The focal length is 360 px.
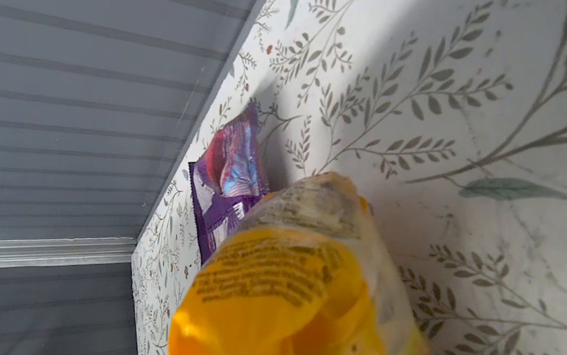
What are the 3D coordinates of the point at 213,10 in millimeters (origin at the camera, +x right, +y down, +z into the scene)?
(-75, -157, 387)

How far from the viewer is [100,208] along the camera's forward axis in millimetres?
691

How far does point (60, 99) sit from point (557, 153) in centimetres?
46.9

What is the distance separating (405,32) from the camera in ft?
0.69

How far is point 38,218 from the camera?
662 millimetres

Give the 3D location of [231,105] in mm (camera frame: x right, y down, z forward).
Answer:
(-57, -69, 387)

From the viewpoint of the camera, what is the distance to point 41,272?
747 millimetres

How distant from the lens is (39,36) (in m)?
0.35

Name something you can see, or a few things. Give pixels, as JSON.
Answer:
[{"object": "yellow packet", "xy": [291, 330]}]

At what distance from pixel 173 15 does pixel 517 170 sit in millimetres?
334

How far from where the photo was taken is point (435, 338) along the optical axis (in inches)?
7.08

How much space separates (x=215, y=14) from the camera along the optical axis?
1.282 ft

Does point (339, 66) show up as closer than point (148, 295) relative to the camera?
Yes

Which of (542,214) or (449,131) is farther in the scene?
(449,131)

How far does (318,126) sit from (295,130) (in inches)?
1.07

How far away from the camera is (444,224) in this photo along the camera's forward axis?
0.18m

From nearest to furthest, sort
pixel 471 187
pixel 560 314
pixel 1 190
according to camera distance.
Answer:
1. pixel 560 314
2. pixel 471 187
3. pixel 1 190

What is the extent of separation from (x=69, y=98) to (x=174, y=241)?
23.3 cm
